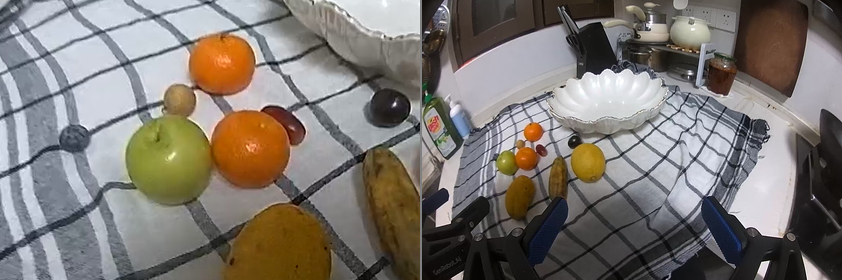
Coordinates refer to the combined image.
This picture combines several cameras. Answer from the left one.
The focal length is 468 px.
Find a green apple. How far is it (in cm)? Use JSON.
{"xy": [169, 159], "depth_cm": 24.6}
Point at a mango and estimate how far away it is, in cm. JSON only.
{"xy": [279, 278], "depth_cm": 20.2}
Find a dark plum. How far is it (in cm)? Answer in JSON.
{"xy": [387, 107], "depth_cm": 30.1}
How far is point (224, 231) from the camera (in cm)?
25.8
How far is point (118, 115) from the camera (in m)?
0.327
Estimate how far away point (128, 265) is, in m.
0.241
